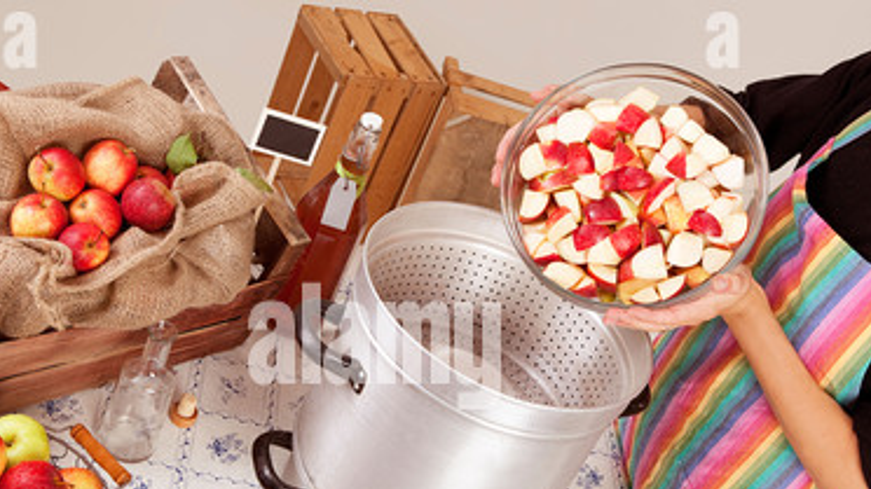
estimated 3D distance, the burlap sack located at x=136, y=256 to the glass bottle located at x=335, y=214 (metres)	0.32
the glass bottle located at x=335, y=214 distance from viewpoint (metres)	1.90
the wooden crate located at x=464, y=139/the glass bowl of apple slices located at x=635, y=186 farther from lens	wooden crate
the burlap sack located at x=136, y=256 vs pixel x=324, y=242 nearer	burlap sack located at x=136, y=256
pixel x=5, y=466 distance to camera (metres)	1.56
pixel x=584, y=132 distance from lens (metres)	1.64
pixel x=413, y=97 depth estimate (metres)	2.41
